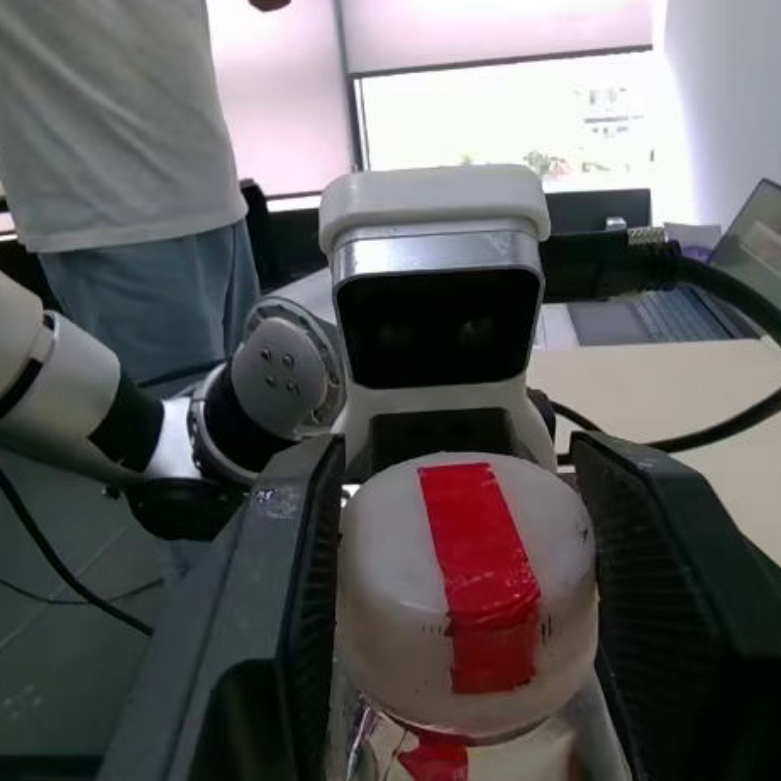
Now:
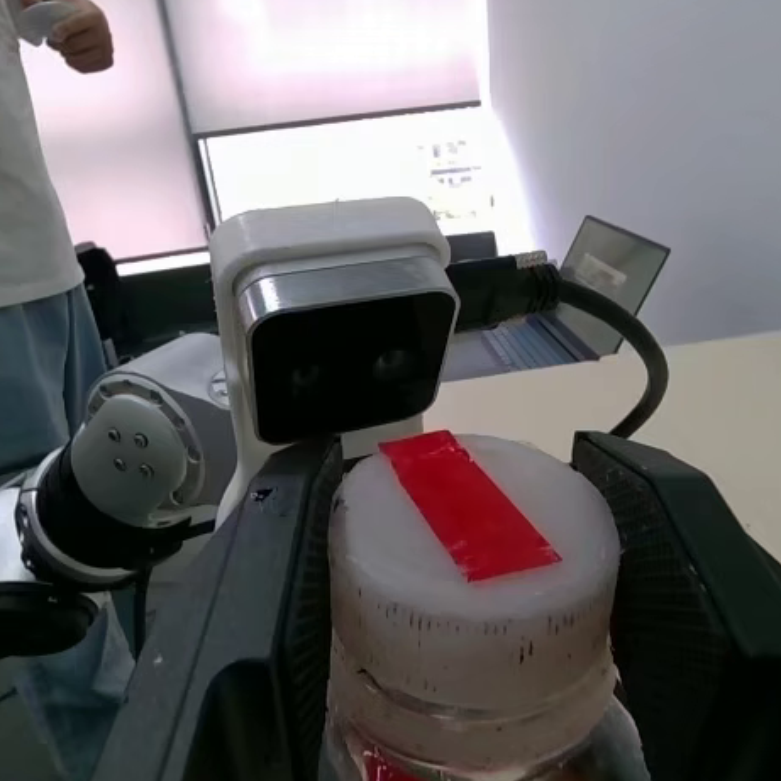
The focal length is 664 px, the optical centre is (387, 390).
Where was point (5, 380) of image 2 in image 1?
[172, 303]
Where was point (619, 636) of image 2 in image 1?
on the gripper
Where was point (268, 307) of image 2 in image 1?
moved
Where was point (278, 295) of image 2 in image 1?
moved
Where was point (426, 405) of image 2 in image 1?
moved
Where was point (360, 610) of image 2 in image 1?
moved
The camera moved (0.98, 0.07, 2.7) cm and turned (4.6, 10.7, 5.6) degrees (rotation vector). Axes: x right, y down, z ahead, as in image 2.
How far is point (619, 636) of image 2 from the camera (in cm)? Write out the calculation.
Match in image 1: it moves with the camera, so can't triangulate
Estimated depth ≈ 8.1 cm
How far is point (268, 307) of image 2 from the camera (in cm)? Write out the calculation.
Match in image 1: it moved, so can't triangulate
Estimated depth ≈ 11.4 cm
